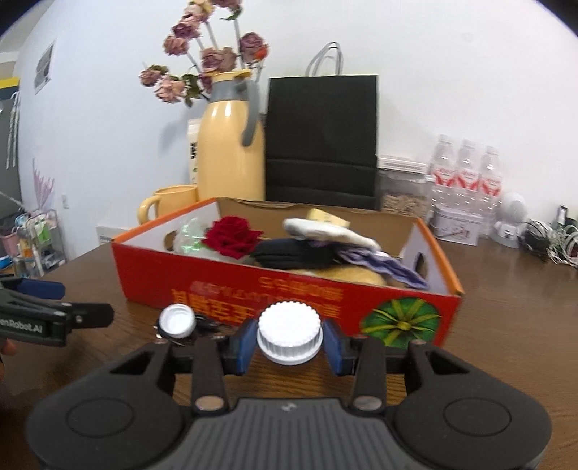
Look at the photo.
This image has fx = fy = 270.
Pixel 379,414 lies at roughly 5.3 centimetres from the camera.
The distance between the lens and pixel 245,32 is 55.6 centimetres.
Looking at pixel 318,46 and pixel 189,325, the one further back is pixel 318,46.
A straight line from pixel 176,93 to pixel 189,325 would be 54.6 centimetres long.
